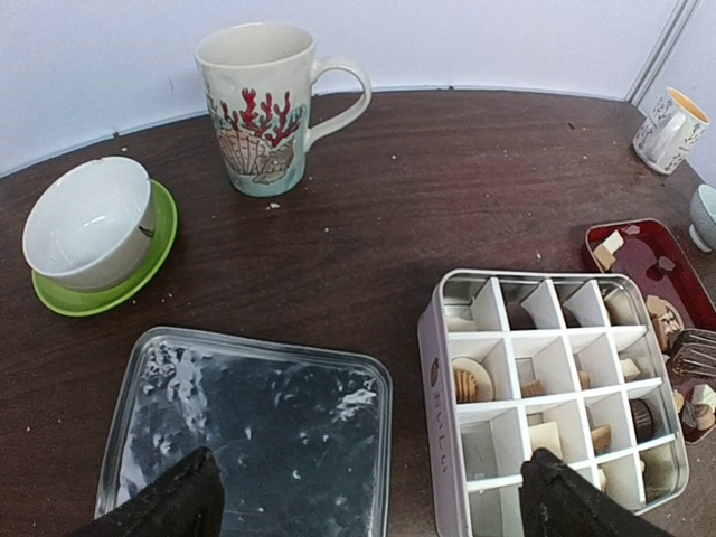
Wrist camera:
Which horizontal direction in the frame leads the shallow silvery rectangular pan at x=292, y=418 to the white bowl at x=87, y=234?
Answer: left
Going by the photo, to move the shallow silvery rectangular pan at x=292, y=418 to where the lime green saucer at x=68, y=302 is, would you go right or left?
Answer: left
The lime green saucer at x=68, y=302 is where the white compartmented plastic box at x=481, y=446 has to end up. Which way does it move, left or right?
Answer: left
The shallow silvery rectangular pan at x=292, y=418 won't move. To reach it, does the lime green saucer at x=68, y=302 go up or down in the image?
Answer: down
